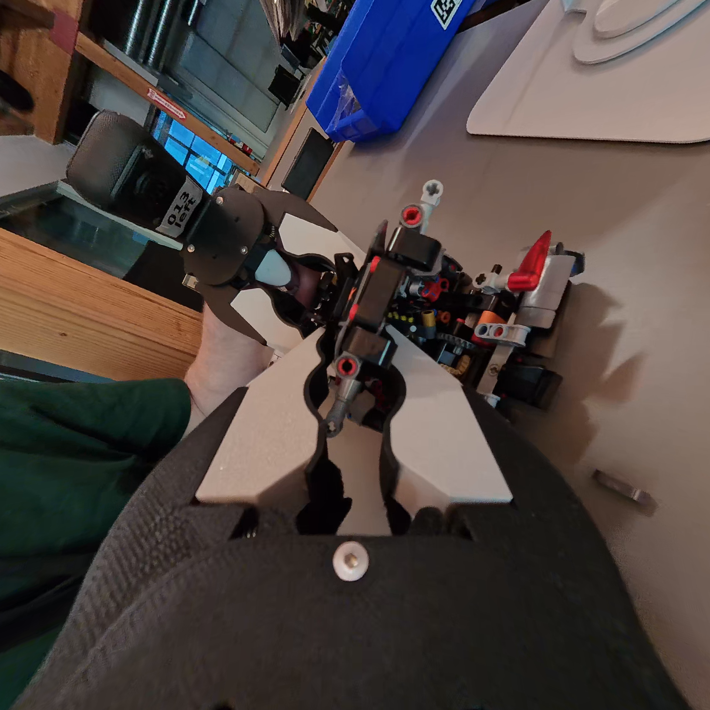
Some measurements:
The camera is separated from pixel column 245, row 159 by 171 inches.
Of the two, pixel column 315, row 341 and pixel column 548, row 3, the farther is pixel column 548, row 3.
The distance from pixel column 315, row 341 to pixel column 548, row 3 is 14 inches.
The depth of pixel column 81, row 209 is 146 inches.
